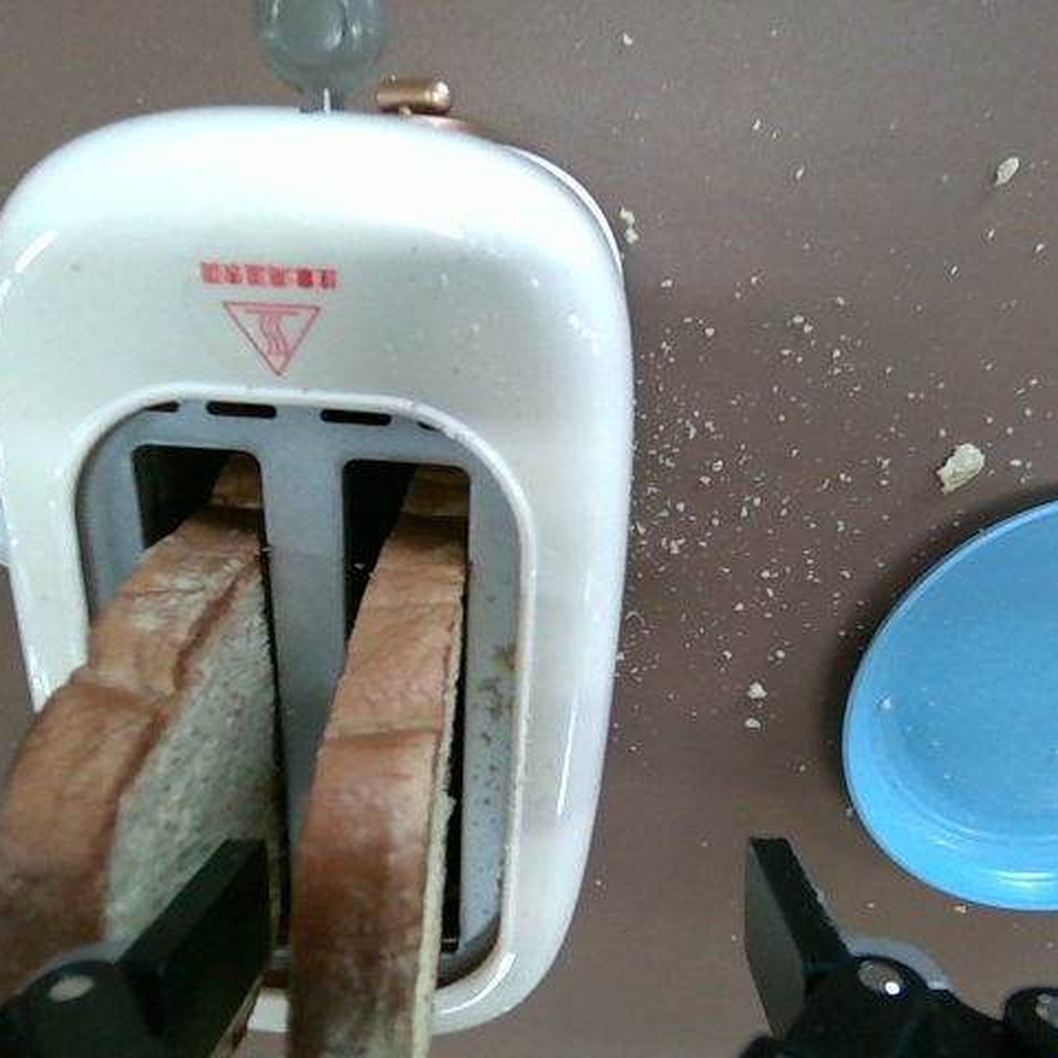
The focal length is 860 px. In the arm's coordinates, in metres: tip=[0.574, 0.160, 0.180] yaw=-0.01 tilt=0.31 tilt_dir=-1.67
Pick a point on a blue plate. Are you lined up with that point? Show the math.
Blue plate: at (1052, 726)
Spot straight below the gripper: (518, 776)
Offset right in the picture ≈ 0.216 m
Offset up in the picture ≈ -0.099 m (as if seen from straight overhead; perspective puts the point's pixel above the landing spot)
Picture right, in the arm's axes = (cos(yaw), sin(yaw)) = (cos(-0.01), sin(-0.01)) = (1.000, -0.010)
Picture up, in the arm's axes = (-sin(yaw), cos(yaw)) = (0.010, 1.000)
Move = offset right · picture right + offset up · picture up = 0.216 · (1.000, -0.010) + (-0.099) · (0.010, 1.000) = (0.215, -0.101) m
Goal = tip + move = (0.574, 0.160) + (0.215, -0.101) = (0.789, 0.059) m
Distance to move = √(0.215² + (-0.101)²) = 0.238 m
Lined up (within 0.02 m)? 0.238 ≥ 0.02, so no
